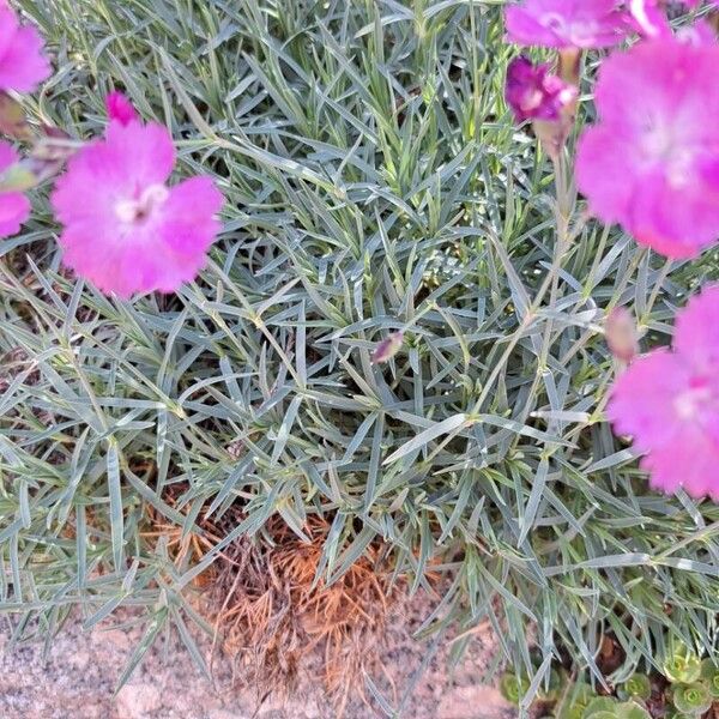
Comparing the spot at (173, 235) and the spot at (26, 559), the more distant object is the spot at (26, 559).
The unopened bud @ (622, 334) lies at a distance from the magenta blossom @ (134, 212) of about 8.4 centimeters.
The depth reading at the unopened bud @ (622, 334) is 21.3 centimeters.
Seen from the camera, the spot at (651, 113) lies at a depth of 20.3 centimeters.
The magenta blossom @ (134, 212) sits 22.1 centimeters from the camera.
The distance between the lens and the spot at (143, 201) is 22.1 centimeters.
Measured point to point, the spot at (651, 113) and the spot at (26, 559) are 19.6 centimeters apart.
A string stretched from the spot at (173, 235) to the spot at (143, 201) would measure 0.9 centimeters.
